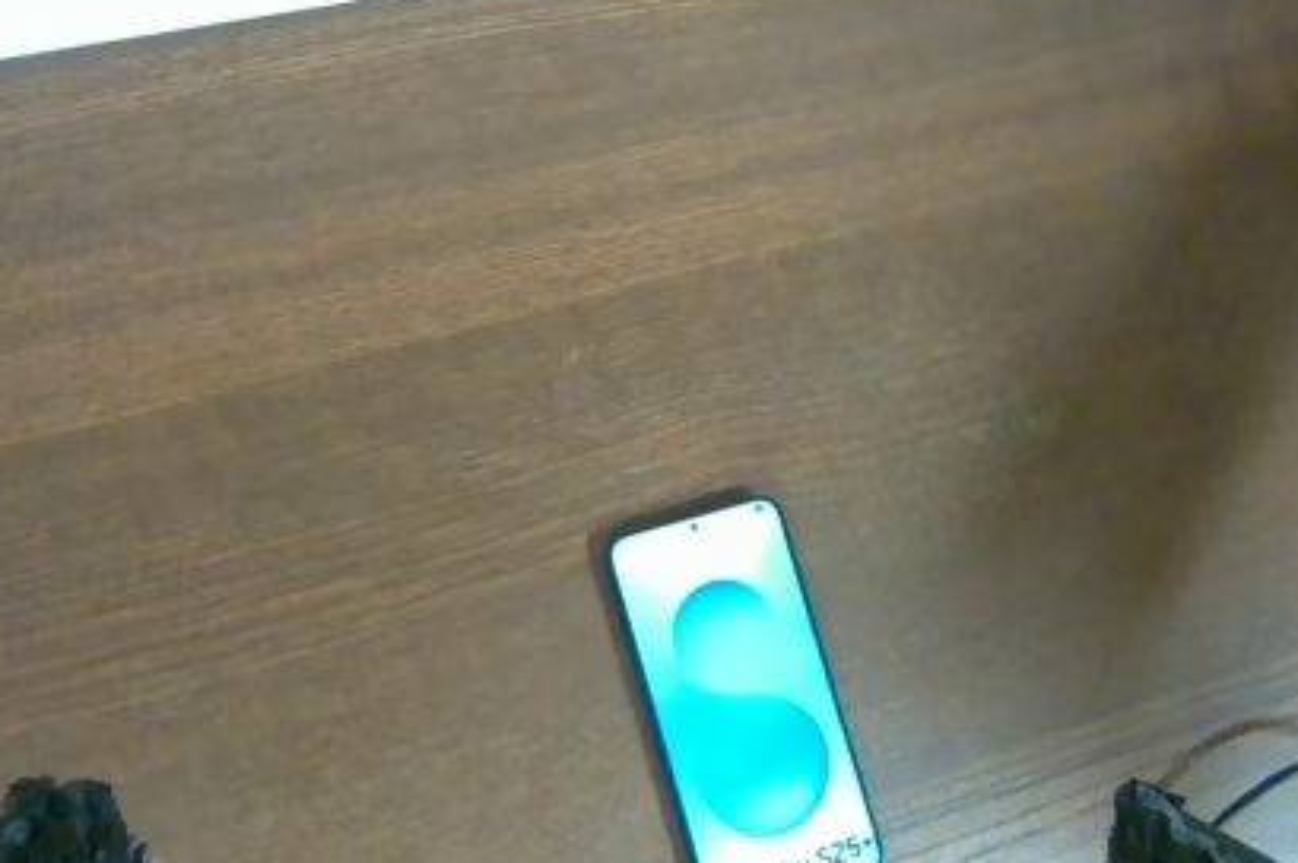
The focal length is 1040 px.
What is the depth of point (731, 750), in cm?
40.7
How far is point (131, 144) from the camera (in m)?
0.403
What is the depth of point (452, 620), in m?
0.401
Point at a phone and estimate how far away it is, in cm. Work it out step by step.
Pixel: (709, 579)
Opposite edges: (659, 735), (830, 685)
Size in the image = √((830 - 659)² + (735 - 685)²) = 178 px
True size ≈ 7.3 cm
Distance = focal length × true size / size in the image = 1040 × 7.3 / 178 = 42.7 cm
